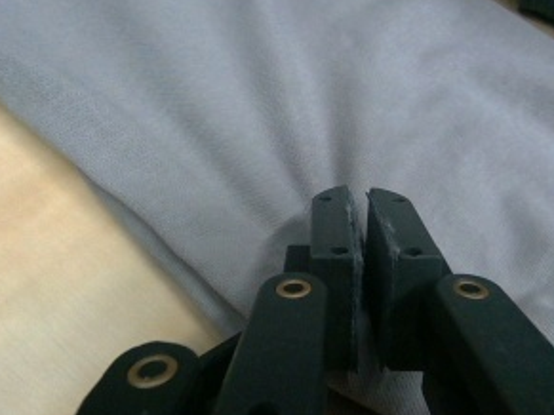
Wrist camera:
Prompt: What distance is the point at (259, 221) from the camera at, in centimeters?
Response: ~11.1 cm

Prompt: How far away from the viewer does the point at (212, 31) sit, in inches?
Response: ~6.3 in

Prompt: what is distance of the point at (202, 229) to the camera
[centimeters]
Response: ~10.8 cm

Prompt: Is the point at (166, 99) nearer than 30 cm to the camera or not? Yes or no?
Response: yes

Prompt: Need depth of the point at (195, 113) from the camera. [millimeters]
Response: ~134 mm

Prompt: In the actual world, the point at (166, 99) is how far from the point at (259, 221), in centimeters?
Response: ~5.6 cm

